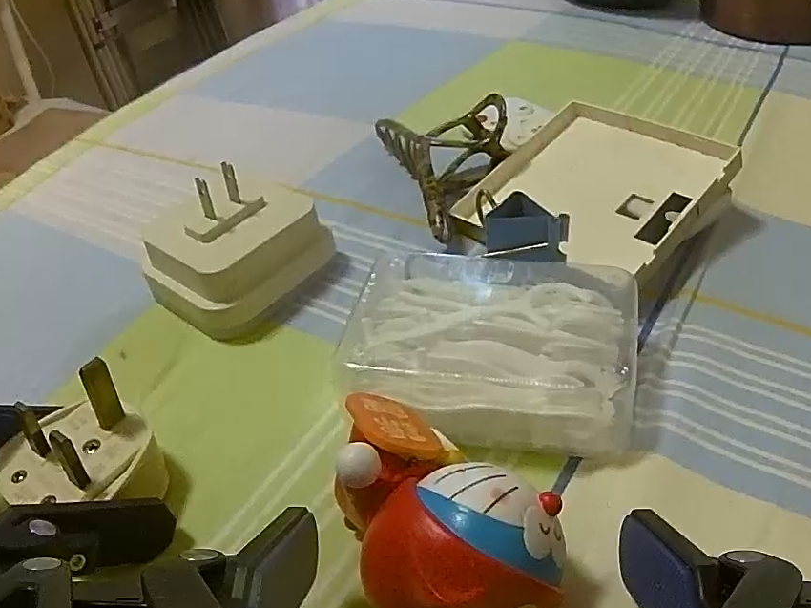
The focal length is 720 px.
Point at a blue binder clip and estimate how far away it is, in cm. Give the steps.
Position in the image: (519, 231)
Opposite edges: (481, 223), (568, 228)
Size in pixels = sqrt((568 - 481)**2 + (228 - 223)**2) = 87 px
Real size ~ 2.8 cm
Depth = focal length * real size / size in pixels = 720 * 2.8 / 87 = 23.2 cm
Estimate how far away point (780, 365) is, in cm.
21.6
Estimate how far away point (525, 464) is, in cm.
19.8
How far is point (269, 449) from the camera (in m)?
0.209
